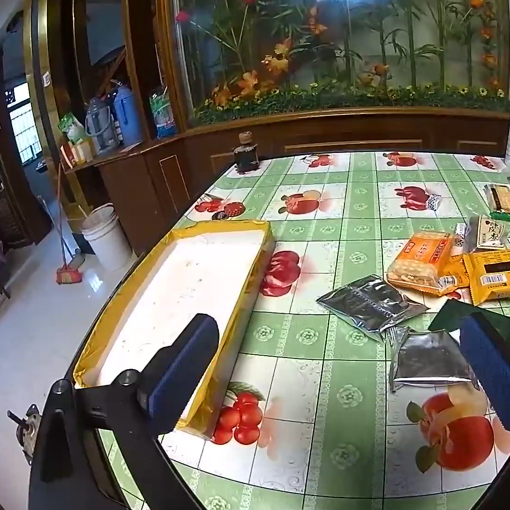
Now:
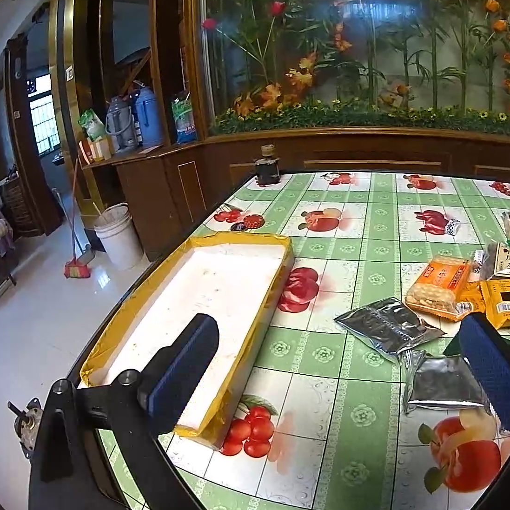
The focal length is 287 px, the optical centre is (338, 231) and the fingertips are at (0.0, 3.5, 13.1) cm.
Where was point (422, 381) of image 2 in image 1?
[407, 358]
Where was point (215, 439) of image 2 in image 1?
[205, 428]
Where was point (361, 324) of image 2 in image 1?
[343, 303]
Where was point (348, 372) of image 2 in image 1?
[332, 352]
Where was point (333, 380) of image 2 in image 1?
[318, 361]
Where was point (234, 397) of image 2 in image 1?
[220, 384]
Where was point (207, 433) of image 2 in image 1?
[196, 422]
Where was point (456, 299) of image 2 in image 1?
[438, 273]
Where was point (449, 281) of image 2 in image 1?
[431, 255]
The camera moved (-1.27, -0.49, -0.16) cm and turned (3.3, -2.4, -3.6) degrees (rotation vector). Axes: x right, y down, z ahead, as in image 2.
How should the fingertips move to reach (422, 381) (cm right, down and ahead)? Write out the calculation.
Same point in image 1: (407, 358)
Lens distortion: too large to triangulate
Depth: about 22.6 cm
Right of the camera: about 7.7 cm
Down from the camera: about 13.6 cm
From the fingertips = (right, down, depth) - fingertips = (7.7, 13.6, 22.6) - (0.0, 3.5, 13.1) = (7.7, 10.1, 9.5) cm
Between the fingers? no
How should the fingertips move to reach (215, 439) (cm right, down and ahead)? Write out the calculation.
Same point in image 1: (205, 428)
Lens distortion: too large to triangulate
Depth: about 17.5 cm
Right of the camera: about -10.2 cm
Down from the camera: about 17.2 cm
From the fingertips = (right, down, depth) - fingertips = (-10.2, 17.2, 17.5) - (0.0, 3.5, 13.1) = (-10.2, 13.7, 4.4) cm
Between the fingers? no
